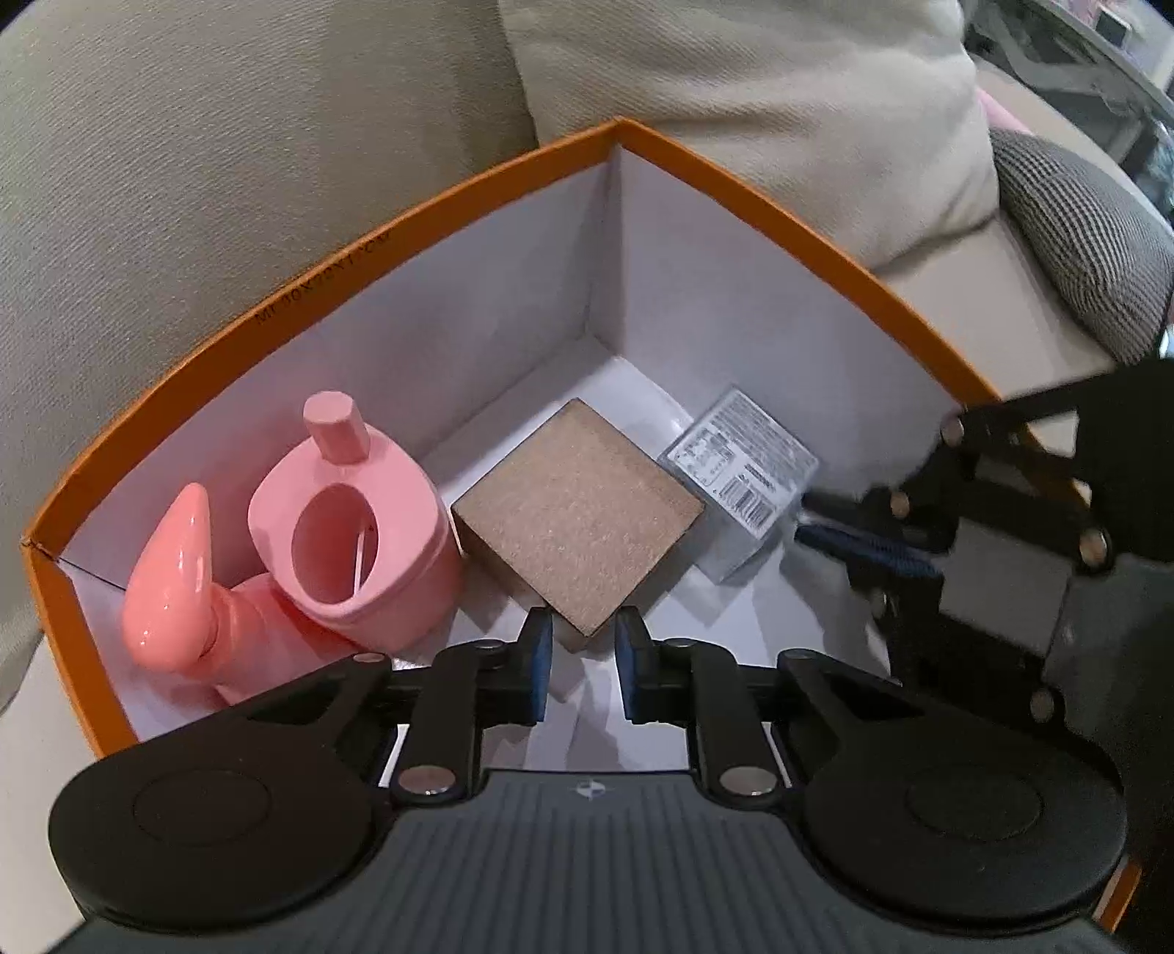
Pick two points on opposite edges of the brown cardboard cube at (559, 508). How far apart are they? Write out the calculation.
Actual size ≈ 6.1 cm
Edge pixels: (503, 459), (644, 581)
Size in pixels = √((644 − 503)² + (581 − 459)²) = 186 px
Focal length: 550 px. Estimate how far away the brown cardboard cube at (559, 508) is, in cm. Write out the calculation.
Depth = focal length × actual size ÷ size in pixels = 550 × 6.1 ÷ 186 = 18.0 cm
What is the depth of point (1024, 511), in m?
0.099
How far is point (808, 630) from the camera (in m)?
0.209
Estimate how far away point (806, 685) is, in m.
0.080
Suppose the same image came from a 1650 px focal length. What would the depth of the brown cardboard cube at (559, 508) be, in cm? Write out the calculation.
Depth = focal length × actual size ÷ size in pixels = 1650 × 6.1 ÷ 186 = 54.1 cm
